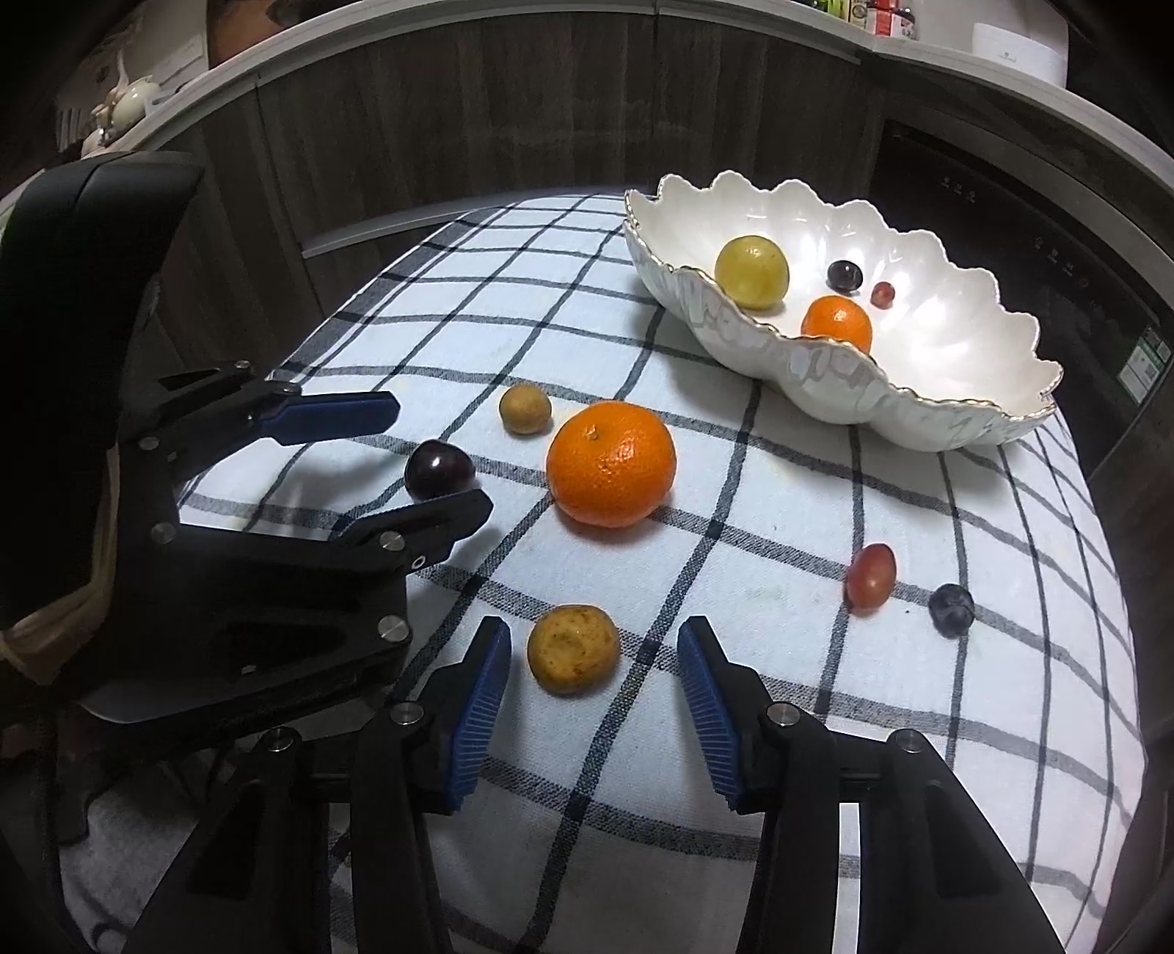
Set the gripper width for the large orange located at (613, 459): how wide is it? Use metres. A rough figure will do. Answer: 0.04 m wide.
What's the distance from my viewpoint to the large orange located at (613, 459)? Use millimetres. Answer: 147 mm or so.
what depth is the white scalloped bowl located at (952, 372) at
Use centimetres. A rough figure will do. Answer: About 23 cm.
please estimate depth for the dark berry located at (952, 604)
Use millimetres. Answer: I'd say 133 mm.
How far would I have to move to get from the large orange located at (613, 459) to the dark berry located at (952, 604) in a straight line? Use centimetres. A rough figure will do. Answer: Just about 15 cm.
